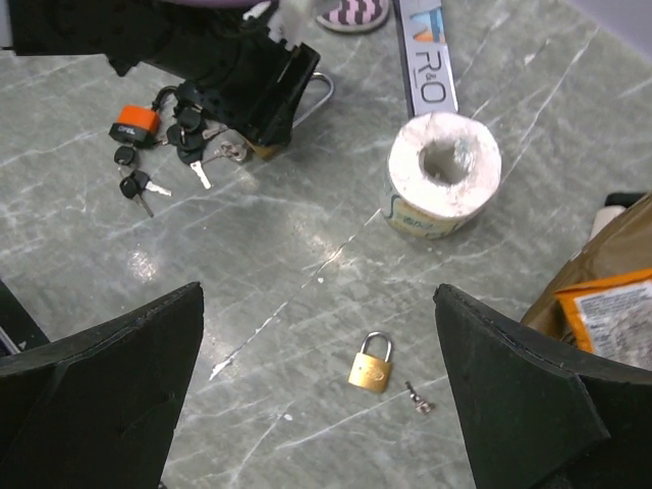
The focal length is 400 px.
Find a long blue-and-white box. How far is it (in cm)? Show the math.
Location: (428, 56)
Edges: (401, 59), (448, 53)
Apparent size = sqrt((448 - 401)**2 + (59 - 53)**2) = 47 px
Physical size ~ 5.1 cm
Distance from the camera = focal length * physical size / apparent size = 400 * 5.1 / 47 = 43.4 cm
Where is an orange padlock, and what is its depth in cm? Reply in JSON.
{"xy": [134, 120], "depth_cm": 45.2}
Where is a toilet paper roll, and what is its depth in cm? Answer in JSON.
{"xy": [444, 173], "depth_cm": 35.9}
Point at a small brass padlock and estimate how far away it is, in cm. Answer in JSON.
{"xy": [370, 364], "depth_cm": 40.0}
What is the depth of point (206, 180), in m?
0.457
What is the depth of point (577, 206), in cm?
43.2
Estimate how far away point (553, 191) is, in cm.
43.6
